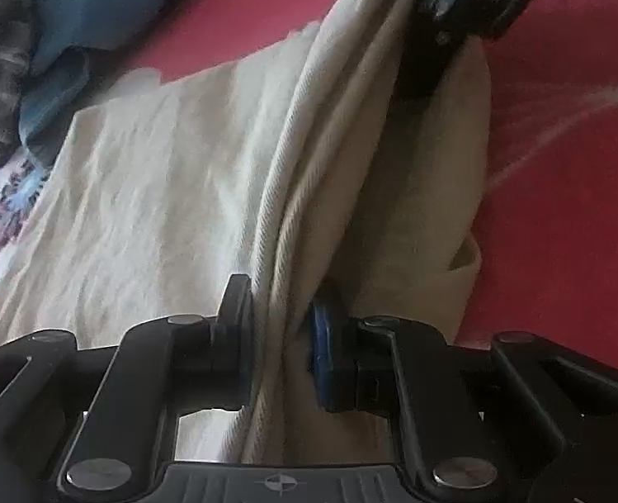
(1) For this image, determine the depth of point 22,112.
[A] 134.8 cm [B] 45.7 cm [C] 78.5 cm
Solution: B
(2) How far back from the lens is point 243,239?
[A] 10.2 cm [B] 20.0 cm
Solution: B
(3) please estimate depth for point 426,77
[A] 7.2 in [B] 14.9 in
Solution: A
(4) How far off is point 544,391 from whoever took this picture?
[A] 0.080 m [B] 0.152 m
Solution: A
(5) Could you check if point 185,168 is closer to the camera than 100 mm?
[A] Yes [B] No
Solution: B
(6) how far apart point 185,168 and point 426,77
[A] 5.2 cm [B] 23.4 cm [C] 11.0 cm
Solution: C
